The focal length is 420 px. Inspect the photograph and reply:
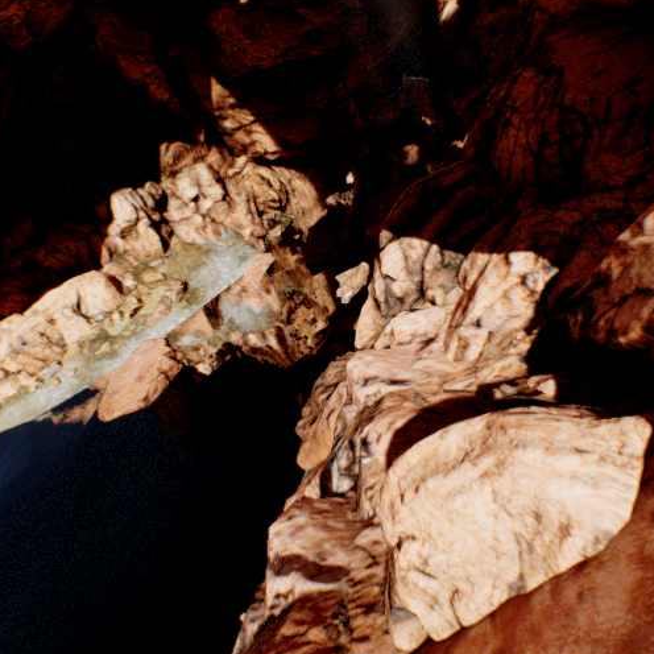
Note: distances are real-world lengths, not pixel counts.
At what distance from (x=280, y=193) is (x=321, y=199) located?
3.76 meters

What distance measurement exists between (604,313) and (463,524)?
3784 millimetres

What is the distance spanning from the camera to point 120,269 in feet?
88.9

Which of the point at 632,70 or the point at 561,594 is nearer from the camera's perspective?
the point at 561,594

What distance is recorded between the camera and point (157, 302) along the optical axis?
2624 cm

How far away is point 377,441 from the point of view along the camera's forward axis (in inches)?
314

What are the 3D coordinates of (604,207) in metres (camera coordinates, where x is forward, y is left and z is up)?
(8.12, -5.60, 2.42)

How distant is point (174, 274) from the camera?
27.4 meters

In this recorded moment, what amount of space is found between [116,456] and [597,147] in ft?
64.8

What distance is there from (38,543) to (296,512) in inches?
532

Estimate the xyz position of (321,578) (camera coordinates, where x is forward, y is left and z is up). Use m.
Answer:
(6.14, 0.07, -3.53)

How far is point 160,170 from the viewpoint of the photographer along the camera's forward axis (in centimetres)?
2826

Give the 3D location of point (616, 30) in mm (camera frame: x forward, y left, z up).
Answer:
(9462, -6944, 7113)

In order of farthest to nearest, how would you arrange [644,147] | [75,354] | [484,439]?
1. [75,354]
2. [644,147]
3. [484,439]

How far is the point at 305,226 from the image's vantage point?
3017cm

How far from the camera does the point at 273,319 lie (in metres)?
22.2

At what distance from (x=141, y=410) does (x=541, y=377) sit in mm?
18041

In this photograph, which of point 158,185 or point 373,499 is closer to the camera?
point 373,499

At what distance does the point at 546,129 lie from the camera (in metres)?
9.86

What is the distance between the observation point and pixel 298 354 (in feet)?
63.4

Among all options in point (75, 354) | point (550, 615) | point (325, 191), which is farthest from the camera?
point (325, 191)

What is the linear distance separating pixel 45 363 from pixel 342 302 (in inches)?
669

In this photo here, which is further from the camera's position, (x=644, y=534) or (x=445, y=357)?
(x=445, y=357)
